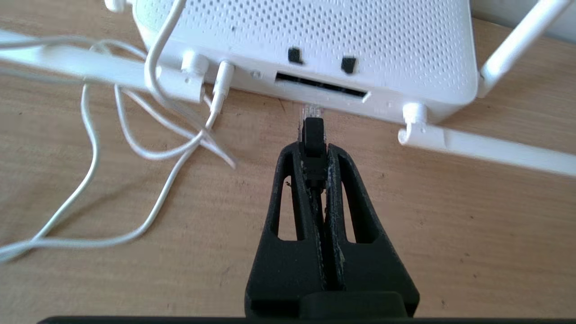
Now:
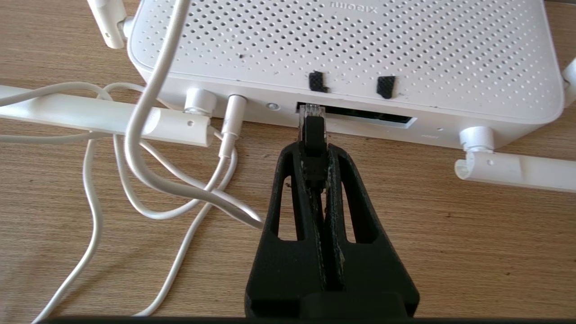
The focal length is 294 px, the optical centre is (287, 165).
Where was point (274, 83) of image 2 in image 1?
[258, 51]
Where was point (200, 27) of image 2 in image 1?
[199, 1]
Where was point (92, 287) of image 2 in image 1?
[88, 211]
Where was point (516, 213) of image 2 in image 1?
[439, 176]
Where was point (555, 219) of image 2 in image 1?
[465, 183]
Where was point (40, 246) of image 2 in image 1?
[41, 173]
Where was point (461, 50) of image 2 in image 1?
[407, 42]
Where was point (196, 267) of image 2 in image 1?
[180, 200]
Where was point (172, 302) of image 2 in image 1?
[158, 226]
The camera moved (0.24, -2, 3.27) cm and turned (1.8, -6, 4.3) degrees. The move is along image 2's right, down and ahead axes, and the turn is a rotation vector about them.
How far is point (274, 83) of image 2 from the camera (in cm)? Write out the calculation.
Same point in image 1: (258, 51)
Lens distortion: small
Without the rotation = (258, 51) rotated by (-1.8, 6, -4.3) degrees = (281, 63)
Parallax in y = 63 - 83 = -20 px
Pixels from centre = 63 - 165 = -102 px
Depth = (focal length * move down - pixels from centre * move ahead) / parallax = (294 * (-2) - (-102) * 3.27) / (-20) = (-588 - (-333.54)) / (-20) = -254.46 / (-20) = 12.7 cm
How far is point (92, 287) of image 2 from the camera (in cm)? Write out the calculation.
Same point in image 1: (88, 211)
Lens distortion: small
Without the rotation = (88, 211) rotated by (-1.8, 6, -4.3) degrees = (133, 230)
Parallax in y = 230 - 287 = -57 px
Pixels from centre = 230 - 165 = 65 px
Depth = (focal length * move down - pixels from centre * move ahead) / parallax = (294 * (-2) - 65 * 3.27) / (-57) = (-588 - 212.55) / (-57) = -800.55 / (-57) = 14.0 cm
